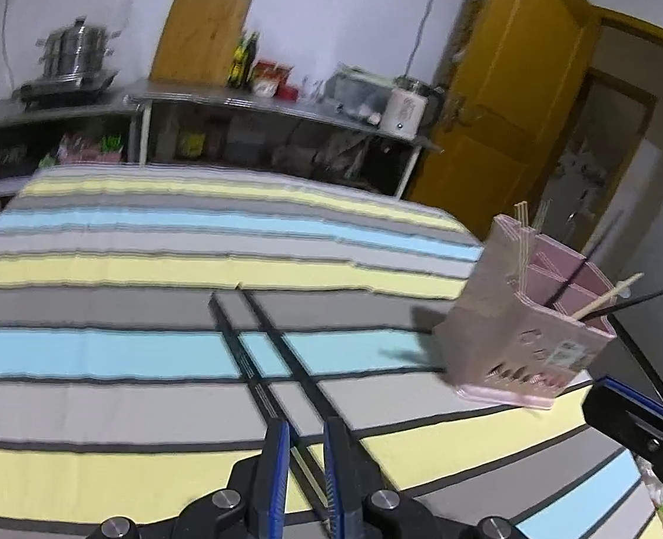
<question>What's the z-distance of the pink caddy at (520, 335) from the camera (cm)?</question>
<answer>I'd say 26.5 centimetres.</answer>
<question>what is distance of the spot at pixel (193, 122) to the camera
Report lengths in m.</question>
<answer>1.322 metres.</answer>
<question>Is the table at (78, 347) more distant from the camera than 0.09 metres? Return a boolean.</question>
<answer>true</answer>
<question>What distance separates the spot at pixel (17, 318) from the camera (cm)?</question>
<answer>I'd say 21.2 centimetres.</answer>
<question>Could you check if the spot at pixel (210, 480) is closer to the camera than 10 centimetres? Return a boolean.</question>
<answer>false</answer>
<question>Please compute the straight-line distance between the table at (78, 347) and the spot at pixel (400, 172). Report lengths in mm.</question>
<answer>It's about 1427 millimetres.</answer>
